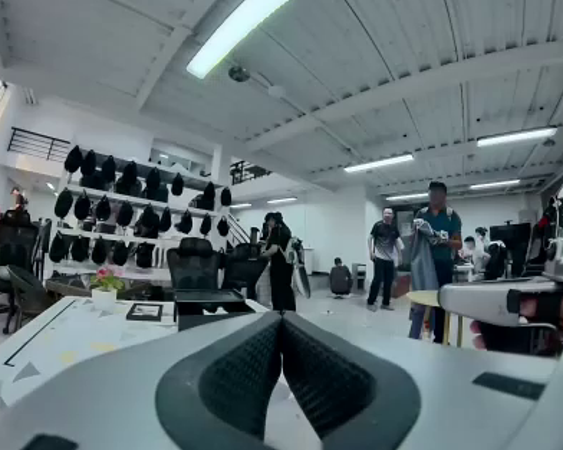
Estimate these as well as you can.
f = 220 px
Can you tell how far pixel (365, 227) is from the camera? Give it in meters. Leave out the unit.
4.78
Which is further into the scene, pixel (456, 118) or pixel (223, 45)?
pixel (456, 118)
Estimate the distance from the camera to pixel (158, 291). Give it in meters. Leave out the unit.
2.35
Where along the depth axis is pixel (277, 58), counting from the camera? Give it in meters. Leave out the unit.
1.78
